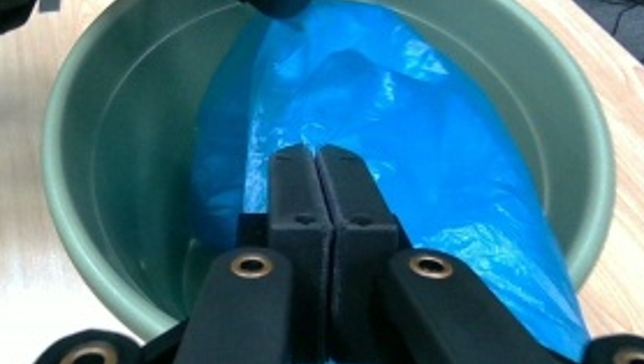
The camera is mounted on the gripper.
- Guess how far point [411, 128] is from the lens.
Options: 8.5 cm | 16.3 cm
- 16.3 cm
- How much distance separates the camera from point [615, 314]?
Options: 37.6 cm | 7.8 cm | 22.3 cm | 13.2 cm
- 37.6 cm
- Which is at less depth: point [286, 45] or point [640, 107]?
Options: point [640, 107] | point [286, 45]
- point [286, 45]
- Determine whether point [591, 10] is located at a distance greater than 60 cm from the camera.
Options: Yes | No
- Yes
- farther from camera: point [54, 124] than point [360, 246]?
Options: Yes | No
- Yes
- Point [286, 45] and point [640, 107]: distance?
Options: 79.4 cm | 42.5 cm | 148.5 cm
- 42.5 cm
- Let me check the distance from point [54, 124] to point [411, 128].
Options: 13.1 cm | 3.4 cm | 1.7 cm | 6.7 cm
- 13.1 cm
